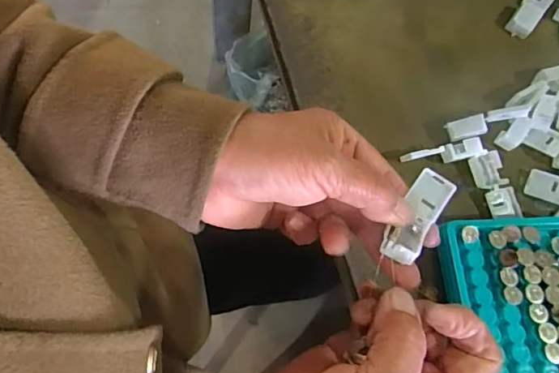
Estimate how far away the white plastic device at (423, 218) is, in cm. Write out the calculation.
Endpoints: (440, 175), (392, 260)
Physical span ≈ 5.2 cm
Apparent span = √((440 − 392)² + (260 − 175)²) = 98 px
Focal length ≈ 490 px
Distance from the camera = focal length × physical span / apparent span = 490 × 5.2 / 98 = 26.0 cm
